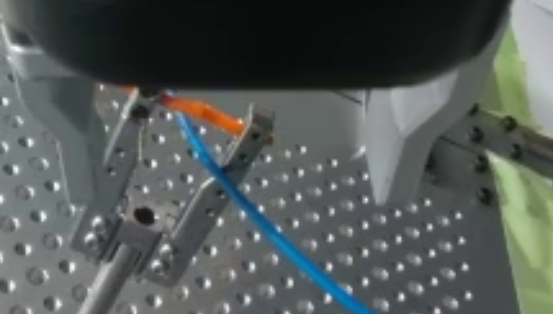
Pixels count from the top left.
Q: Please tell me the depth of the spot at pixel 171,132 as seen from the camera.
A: around 16.1 in
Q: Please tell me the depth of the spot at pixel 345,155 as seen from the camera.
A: around 18.3 in
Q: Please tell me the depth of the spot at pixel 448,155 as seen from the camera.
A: around 20.1 in
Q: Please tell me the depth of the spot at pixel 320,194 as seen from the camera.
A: around 17.0 in
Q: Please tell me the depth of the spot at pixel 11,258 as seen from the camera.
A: around 12.3 in
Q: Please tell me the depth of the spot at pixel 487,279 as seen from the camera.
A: around 17.4 in
